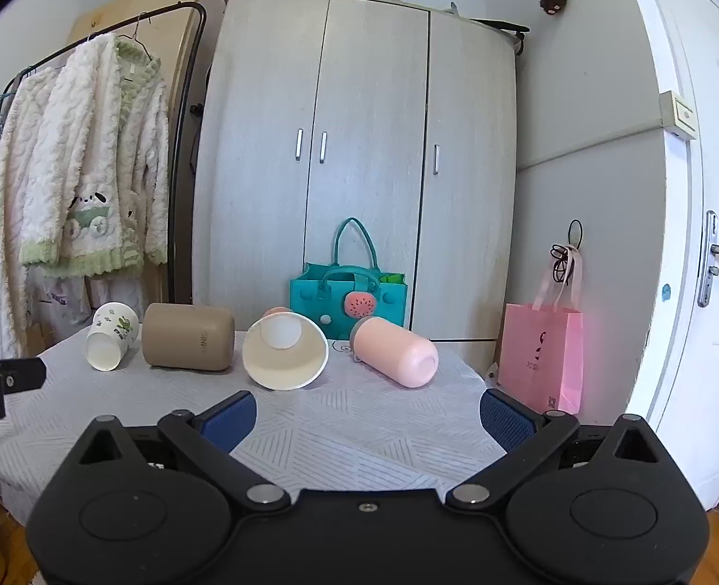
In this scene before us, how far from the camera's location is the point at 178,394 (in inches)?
11.82

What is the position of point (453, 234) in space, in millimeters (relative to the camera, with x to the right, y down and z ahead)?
(295, -183, 1061)

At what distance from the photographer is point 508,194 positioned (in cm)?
107.1

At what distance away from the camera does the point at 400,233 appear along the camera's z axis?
1.03 metres

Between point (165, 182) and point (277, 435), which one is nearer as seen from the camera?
point (277, 435)

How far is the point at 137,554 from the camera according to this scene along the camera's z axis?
33mm

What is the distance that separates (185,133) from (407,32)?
87.1 centimetres

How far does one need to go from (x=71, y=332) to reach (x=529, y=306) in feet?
5.32

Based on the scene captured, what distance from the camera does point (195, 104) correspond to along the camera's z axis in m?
1.09

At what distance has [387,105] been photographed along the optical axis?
953 mm

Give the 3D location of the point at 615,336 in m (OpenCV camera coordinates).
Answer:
(0.555, 0.086, 0.604)

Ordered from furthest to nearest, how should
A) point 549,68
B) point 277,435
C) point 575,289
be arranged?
point 549,68
point 575,289
point 277,435

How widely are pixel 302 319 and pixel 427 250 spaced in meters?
0.78

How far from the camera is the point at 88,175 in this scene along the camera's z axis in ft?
1.86

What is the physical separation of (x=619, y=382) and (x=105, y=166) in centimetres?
122.4

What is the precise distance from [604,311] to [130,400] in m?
0.87

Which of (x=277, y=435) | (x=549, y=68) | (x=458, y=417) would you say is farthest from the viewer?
(x=549, y=68)

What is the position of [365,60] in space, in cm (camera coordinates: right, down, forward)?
(1.4, -72.7, 91.3)

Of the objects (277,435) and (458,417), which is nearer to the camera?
(277,435)

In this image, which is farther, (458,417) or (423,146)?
(423,146)

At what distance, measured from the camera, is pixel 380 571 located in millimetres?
37

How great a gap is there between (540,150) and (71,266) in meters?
1.33

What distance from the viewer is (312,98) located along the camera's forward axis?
916 mm
